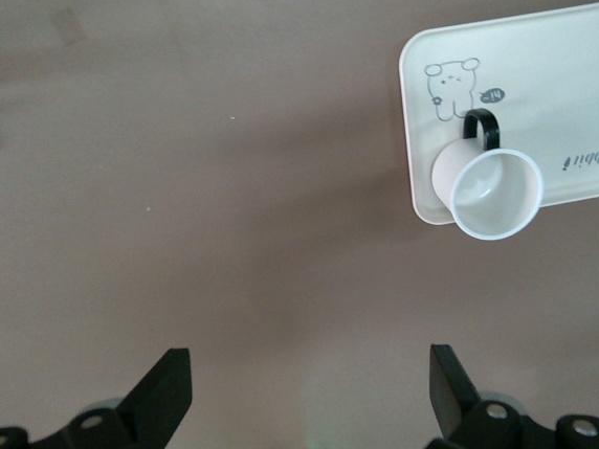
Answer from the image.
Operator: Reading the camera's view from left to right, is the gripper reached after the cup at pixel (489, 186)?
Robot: No.
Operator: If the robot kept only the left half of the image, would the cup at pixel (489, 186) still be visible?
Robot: No.
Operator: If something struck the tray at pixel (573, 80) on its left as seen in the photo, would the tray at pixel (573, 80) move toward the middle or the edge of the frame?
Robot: The edge.
